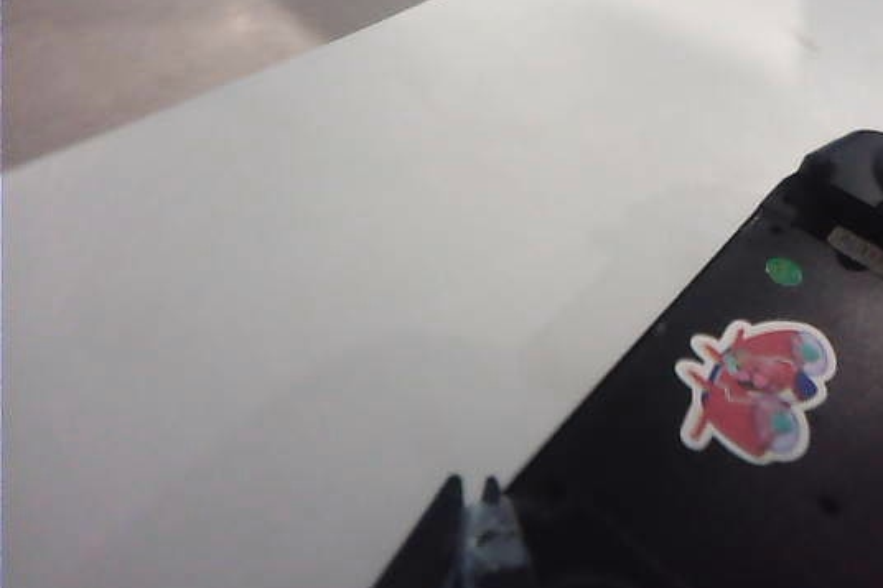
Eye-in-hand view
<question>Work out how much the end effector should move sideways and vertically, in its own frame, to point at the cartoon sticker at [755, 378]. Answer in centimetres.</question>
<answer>It's 6.1 centimetres to the right and 4.7 centimetres down.</answer>
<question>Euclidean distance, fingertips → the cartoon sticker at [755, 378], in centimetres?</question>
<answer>Close to 10.9 centimetres.</answer>
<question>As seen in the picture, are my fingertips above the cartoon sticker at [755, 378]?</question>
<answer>No.</answer>
